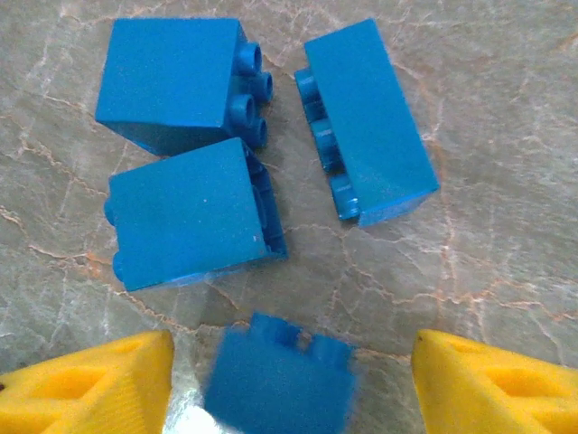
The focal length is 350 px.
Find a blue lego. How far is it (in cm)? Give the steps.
Pixel: (370, 146)
Edges: (316, 142), (408, 108)
Apparent size = √((408 - 316)² + (142 - 108)²) = 98 px
Real size ≈ 2.4 cm
Distance = focal length · real size / apparent size = 350 · 2.4 / 98 = 8.6 cm
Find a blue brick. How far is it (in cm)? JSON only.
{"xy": [193, 214], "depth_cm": 8.9}
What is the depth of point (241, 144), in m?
0.090
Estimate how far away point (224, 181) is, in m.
0.089
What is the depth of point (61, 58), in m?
0.142
